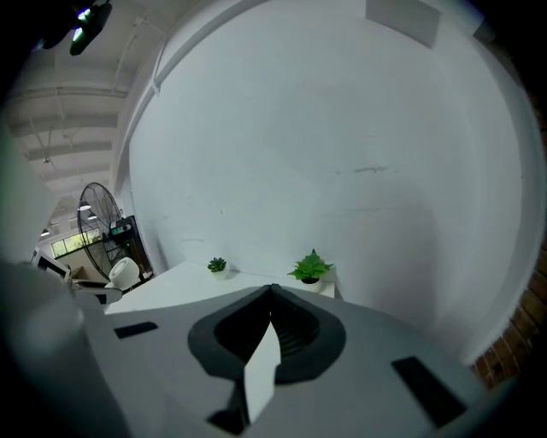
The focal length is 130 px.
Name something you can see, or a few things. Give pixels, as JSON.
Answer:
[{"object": "fan", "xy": [101, 224]}]

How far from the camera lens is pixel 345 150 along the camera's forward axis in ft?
0.831

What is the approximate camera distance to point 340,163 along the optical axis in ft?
0.871

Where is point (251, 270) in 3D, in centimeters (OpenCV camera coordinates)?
(-7.9, 18.1, 45.4)

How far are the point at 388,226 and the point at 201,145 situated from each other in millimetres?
655

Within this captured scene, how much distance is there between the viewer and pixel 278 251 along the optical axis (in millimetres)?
389

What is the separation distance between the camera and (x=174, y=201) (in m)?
0.578

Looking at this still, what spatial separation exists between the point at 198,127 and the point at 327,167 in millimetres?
511

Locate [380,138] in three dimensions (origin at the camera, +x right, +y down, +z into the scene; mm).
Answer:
(242, -188, 211)

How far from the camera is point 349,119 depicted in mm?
228

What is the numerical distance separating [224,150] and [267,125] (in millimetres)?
167

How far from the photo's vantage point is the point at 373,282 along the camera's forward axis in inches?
11.22

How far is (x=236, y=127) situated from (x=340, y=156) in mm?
319

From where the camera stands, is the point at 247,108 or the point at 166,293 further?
the point at 166,293

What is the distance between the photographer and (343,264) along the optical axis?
31.5cm

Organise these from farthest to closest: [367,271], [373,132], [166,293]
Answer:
[166,293] > [367,271] > [373,132]

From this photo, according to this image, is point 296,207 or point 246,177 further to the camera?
point 246,177

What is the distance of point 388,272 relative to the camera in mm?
264
